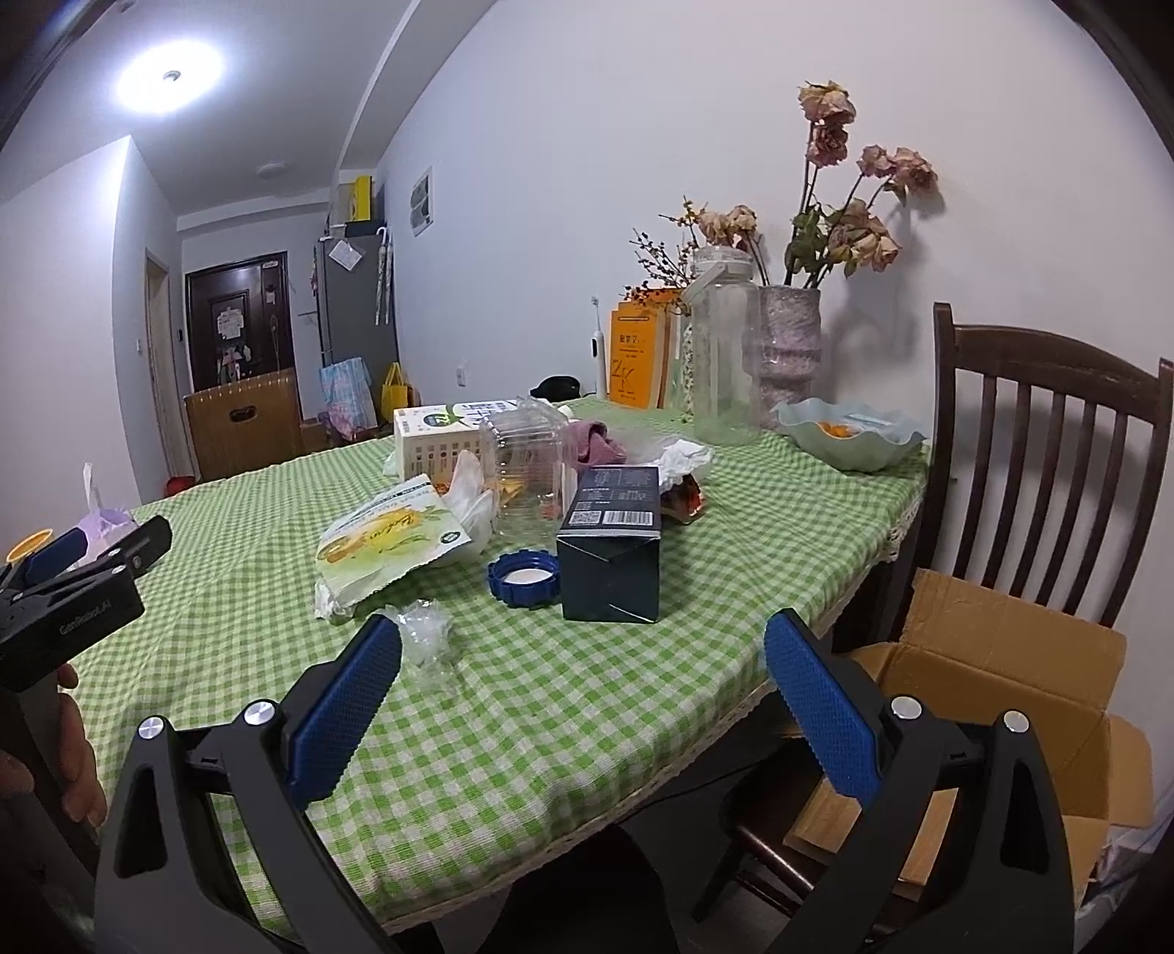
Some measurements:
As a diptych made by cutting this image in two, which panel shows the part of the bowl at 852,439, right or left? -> right
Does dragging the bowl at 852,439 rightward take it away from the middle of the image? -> yes
